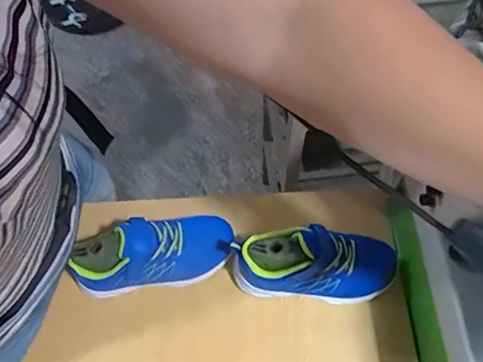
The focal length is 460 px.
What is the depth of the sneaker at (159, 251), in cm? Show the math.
Opposite edges: (66, 264), (234, 237)
True span across the line of sight ≈ 20.4 cm
Apparent span = √((234 - 66)² + (264 - 237)²) = 170 px
Distance = focal length × true span / apparent span = 460 × 20.4 / 170 = 55.2 cm
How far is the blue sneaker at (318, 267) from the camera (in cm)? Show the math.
Opposite edges: (232, 251), (396, 268)
True span across the line of sight ≈ 19.2 cm
Apparent span = √((396 - 232)² + (268 - 251)²) = 165 px
Distance = focal length × true span / apparent span = 460 × 19.2 / 165 = 53.5 cm
